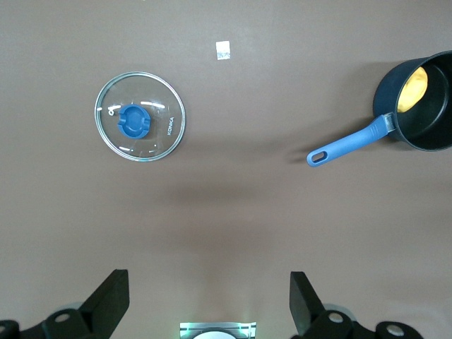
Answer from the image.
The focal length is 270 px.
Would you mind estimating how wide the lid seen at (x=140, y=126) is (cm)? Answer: Around 17.1cm.
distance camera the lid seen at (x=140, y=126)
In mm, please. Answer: Around 493mm.
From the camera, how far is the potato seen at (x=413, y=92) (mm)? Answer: Around 500mm.
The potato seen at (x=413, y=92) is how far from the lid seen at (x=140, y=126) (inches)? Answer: Around 19.9in.
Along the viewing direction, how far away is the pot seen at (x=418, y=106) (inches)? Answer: Around 21.3in.
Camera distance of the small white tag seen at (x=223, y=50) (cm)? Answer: Around 50.4cm.
